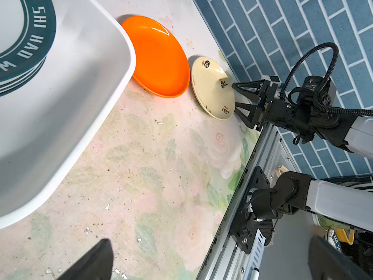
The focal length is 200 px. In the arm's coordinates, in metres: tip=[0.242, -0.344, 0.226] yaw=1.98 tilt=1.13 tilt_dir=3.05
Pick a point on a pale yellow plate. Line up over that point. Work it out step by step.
Pale yellow plate: pixel (211, 86)
Going straight down, the gripper lands at: (72, 241)
Error right in the picture ≈ 0.222 m
Error up in the picture ≈ 0.314 m
Picture right, in the arm's axes = (cos(yaw), sin(yaw)) = (cos(1.98), sin(1.98)) = (-0.398, 0.917)
Picture up, in the arm's axes = (-sin(yaw), cos(yaw)) = (-0.917, -0.398)
Move = error right · picture right + error up · picture up = 0.222 · (-0.398, 0.917) + 0.314 · (-0.917, -0.398) = (-0.376, 0.079) m
Goal = tip + move = (0.242, -0.344) + (-0.376, 0.079) = (-0.134, -0.265) m
Distance to move = √((-0.376)² + 0.079²) = 0.384 m
Already lined up (within 0.02 m)? 0.384 ≥ 0.02, so no
